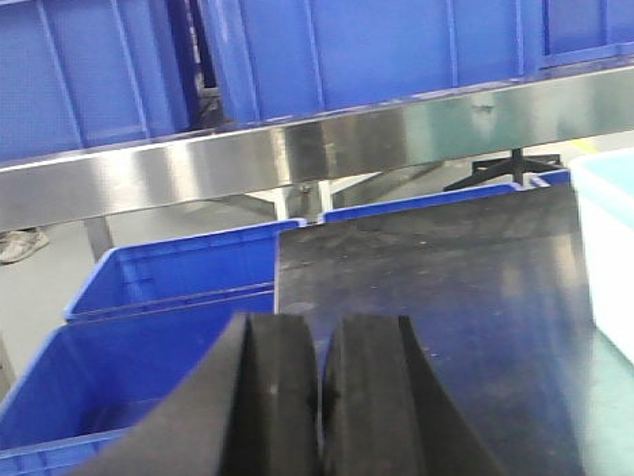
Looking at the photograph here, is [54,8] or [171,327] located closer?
[54,8]

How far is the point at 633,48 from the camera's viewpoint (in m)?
0.731

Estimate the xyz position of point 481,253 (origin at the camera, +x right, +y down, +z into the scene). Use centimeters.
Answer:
(12.8, 1.2, 52.4)

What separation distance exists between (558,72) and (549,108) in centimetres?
7.3

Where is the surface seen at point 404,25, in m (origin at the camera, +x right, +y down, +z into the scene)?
(0.084, -0.203, 0.632)

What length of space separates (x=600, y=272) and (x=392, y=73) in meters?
0.338

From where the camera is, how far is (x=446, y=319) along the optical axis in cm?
43.8

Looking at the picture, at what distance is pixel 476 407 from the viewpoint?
35.3 centimetres

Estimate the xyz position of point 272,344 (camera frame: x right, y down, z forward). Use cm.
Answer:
(-0.7, 1.7, 10.8)

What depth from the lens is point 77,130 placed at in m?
0.623

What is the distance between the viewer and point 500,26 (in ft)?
2.093

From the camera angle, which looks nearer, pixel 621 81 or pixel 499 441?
pixel 499 441

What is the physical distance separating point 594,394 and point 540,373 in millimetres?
31

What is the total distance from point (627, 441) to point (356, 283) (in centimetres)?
23.1

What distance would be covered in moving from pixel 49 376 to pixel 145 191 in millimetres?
491

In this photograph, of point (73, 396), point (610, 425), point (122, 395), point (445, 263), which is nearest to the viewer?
point (610, 425)

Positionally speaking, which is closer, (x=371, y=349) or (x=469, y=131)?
(x=371, y=349)

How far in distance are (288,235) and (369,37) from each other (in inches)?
8.10

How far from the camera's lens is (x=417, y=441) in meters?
0.085

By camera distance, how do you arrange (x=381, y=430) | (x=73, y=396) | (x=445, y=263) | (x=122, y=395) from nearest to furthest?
(x=381, y=430), (x=445, y=263), (x=73, y=396), (x=122, y=395)

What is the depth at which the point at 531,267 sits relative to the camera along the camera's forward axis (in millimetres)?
492

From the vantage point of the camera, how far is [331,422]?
3.62 inches

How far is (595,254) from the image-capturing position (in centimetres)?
37.2
